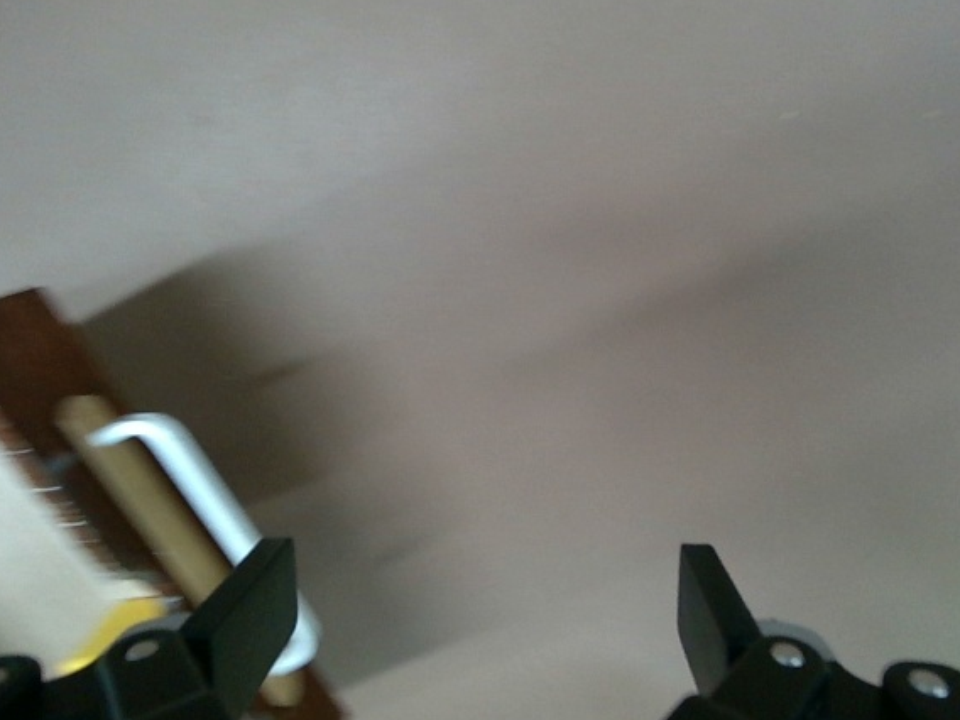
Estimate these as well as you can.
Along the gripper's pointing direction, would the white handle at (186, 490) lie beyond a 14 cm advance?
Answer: yes
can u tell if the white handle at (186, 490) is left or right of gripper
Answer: left
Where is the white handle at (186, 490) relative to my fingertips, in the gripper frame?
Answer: 17.6 cm to the left, then 5.2 cm down, then 18.2 cm forward
